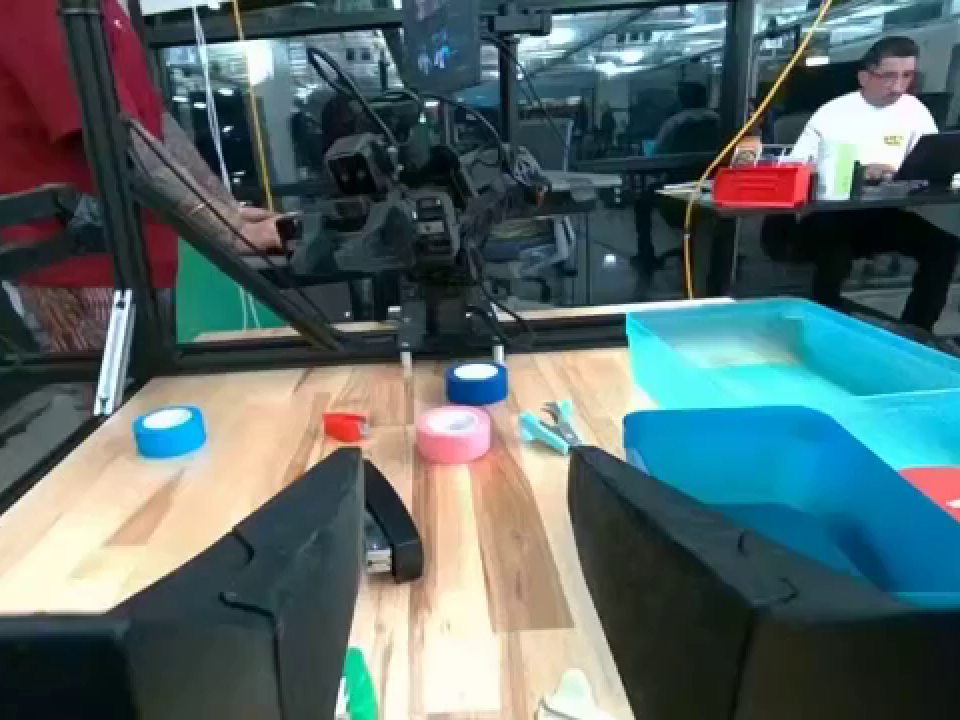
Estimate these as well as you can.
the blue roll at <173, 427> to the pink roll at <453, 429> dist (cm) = 24.4
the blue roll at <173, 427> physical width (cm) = 5.9
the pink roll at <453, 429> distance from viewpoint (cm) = 53.9
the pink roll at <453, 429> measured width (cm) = 5.9
